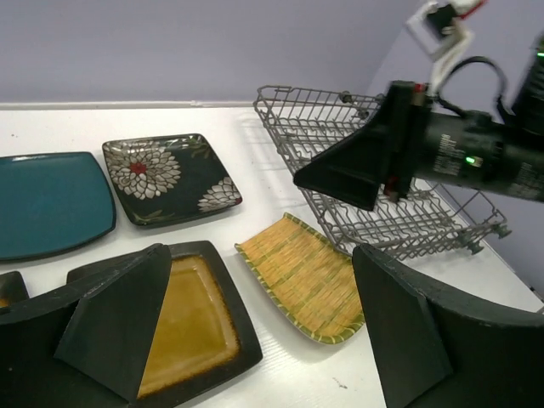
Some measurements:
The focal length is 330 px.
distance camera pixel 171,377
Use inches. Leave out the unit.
14.6
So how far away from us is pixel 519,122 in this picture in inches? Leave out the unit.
9.2
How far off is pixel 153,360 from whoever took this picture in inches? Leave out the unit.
15.0
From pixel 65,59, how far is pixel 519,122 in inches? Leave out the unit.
27.1
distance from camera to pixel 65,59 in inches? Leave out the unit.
23.3
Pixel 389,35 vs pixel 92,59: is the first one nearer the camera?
No
